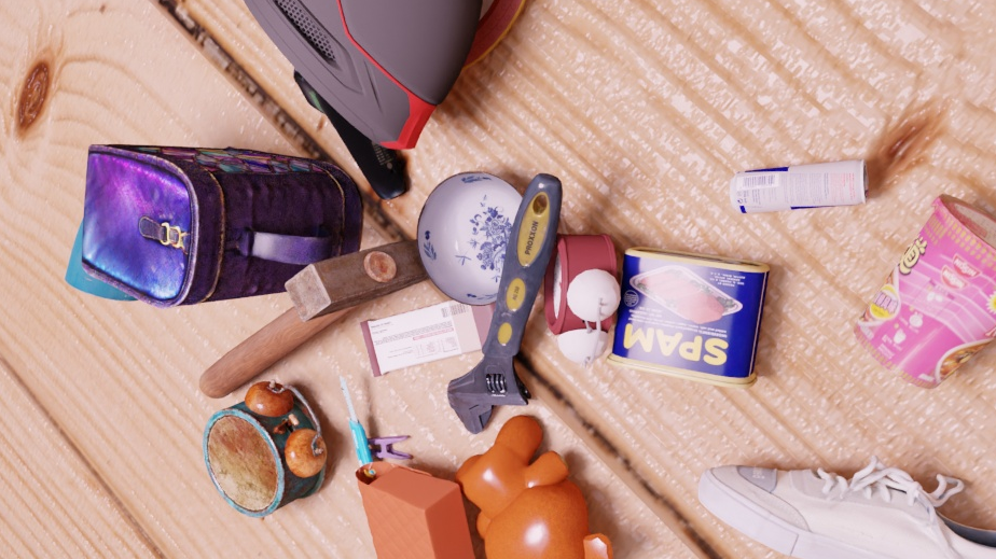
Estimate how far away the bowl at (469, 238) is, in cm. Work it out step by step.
Edge pixels: (469, 172), (469, 304)
True size across the line of sight ≈ 11.5 cm
Size in pixels = 304 - 172 = 132 px
Focal length ≈ 990 px
Depth = focal length × true size / size in pixels = 990 × 11.5 / 132 = 86.2 cm
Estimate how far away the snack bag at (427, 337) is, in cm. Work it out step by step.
Edge pixels: (366, 347), (492, 315)
True size across the line of sight ≈ 12.0 cm
Size in pixels = √((492 - 366)² + (347 - 315)²) = 130 px
Depth = focal length × true size / size in pixels = 990 × 12.0 / 130 = 91.4 cm
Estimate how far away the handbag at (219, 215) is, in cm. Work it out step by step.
Edge pixels: (82, 222), (362, 231)
True size across the line of sight ≈ 25.3 cm
Size in pixels = √((362 - 82)² + (231 - 222)²) = 280 px
Depth = focal length × true size / size in pixels = 990 × 25.3 / 280 = 89.5 cm
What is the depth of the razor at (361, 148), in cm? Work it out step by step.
Edge pixels: (296, 72), (391, 199)
True size across the line of sight ≈ 14.6 cm
Size in pixels = √((391 - 296)² + (199 - 72)²) = 159 px
Depth = focal length × true size / size in pixels = 990 × 14.6 / 159 = 90.9 cm
